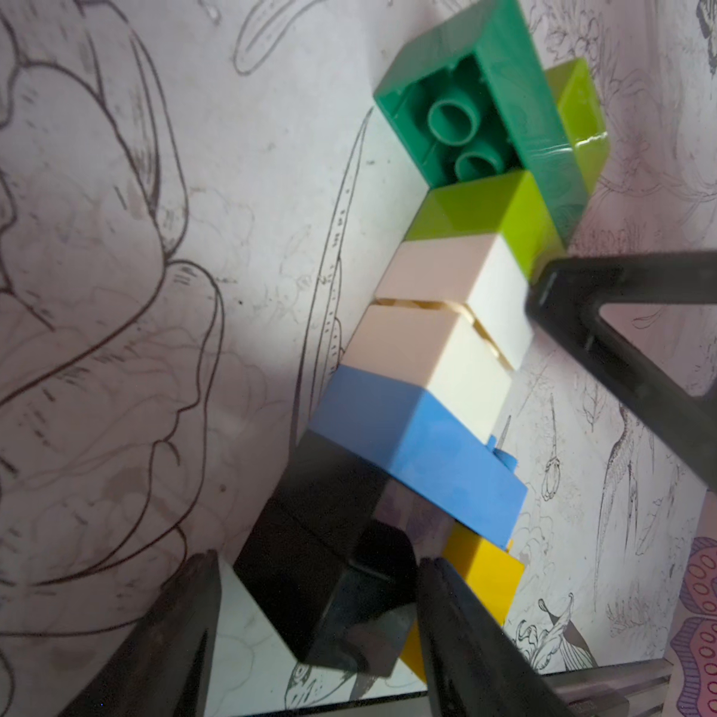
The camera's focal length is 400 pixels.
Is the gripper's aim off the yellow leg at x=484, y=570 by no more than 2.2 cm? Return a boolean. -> False
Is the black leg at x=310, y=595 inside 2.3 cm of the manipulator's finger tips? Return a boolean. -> True
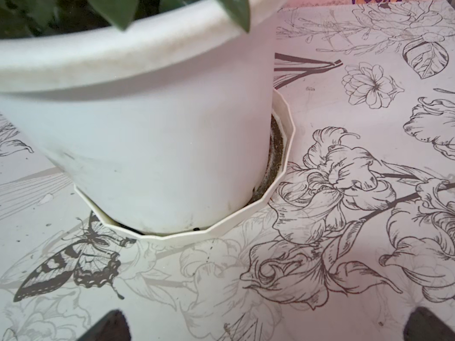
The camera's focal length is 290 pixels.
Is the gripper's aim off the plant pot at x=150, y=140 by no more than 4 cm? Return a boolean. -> False
